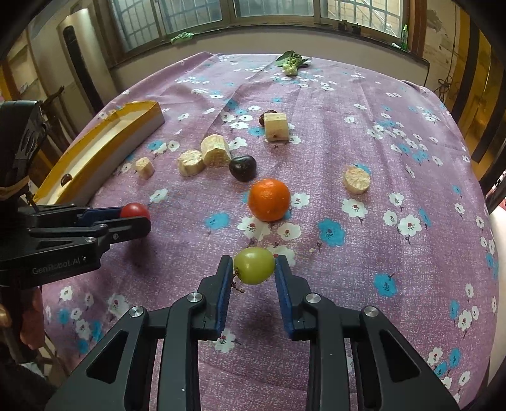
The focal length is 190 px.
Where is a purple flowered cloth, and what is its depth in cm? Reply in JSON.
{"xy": [410, 247], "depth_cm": 13.5}
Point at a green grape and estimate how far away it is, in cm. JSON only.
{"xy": [253, 264], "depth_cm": 11.4}
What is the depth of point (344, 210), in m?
0.169
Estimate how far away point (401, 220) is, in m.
0.152
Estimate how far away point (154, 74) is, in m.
0.440
